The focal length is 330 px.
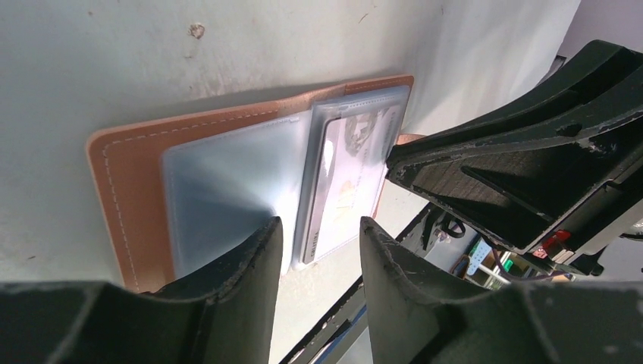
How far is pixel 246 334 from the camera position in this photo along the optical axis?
0.08 m

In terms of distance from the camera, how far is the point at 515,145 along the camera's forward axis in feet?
0.50

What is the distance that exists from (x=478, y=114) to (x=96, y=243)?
336 mm

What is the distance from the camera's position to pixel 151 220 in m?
0.10

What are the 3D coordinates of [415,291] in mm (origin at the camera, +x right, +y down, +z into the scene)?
(18, 21, 64)

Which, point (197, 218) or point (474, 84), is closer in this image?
point (197, 218)

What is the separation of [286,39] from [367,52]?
0.05 m

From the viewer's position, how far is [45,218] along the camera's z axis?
83 mm

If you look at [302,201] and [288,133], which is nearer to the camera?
[288,133]

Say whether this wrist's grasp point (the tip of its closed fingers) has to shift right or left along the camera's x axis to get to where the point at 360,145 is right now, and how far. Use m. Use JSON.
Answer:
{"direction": "right", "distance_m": 0.020}

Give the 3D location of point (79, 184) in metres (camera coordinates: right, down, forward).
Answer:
(-0.064, 0.000, 0.085)

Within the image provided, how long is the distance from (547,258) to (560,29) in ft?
1.30

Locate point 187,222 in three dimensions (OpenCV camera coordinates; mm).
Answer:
(-48, 14, 115)

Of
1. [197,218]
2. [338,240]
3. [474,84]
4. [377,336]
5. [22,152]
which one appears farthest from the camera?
[474,84]

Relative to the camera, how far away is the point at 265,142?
0.12 m

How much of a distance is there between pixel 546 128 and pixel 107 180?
17.5cm

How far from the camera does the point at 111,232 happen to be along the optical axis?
0.10 m

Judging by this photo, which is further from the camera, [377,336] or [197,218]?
[197,218]

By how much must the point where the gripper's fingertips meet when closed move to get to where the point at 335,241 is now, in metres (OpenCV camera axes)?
(0.009, 0.017, 0.044)

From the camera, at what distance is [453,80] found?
23.7 cm

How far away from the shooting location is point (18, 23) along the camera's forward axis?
63 millimetres

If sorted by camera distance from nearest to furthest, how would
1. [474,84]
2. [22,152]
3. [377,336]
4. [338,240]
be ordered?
[22,152] → [377,336] → [338,240] → [474,84]

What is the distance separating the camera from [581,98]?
161 millimetres

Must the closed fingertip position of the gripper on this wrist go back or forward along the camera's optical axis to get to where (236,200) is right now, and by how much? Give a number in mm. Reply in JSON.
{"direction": "back", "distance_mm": 22}

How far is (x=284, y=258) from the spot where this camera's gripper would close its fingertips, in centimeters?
4.0

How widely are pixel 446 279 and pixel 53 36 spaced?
10.1 centimetres

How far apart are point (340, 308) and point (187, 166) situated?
23.7 cm
